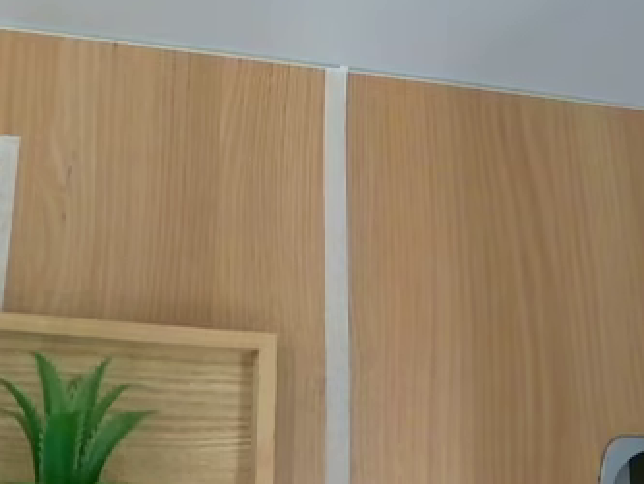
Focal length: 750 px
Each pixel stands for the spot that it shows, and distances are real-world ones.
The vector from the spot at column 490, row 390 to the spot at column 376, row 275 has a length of 8 centimetres.
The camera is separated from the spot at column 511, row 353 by 39 centimetres.
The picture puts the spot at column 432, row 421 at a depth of 37 centimetres.
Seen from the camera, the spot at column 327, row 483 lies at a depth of 34 centimetres.
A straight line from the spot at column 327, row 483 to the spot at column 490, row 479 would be 8 centimetres long.
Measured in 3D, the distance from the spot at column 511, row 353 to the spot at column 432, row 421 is 6 centimetres.
